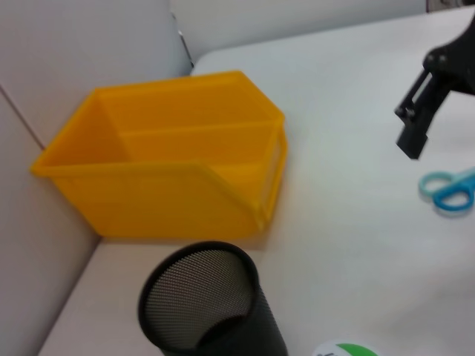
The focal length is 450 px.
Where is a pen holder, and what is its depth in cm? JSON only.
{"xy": [203, 305], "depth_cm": 35.6}
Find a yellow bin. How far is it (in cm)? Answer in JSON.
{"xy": [188, 137], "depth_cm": 52.7}
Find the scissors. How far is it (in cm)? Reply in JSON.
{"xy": [459, 182], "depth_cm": 41.8}
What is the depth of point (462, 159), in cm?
44.7
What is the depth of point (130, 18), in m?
0.641
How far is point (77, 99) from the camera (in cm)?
51.4
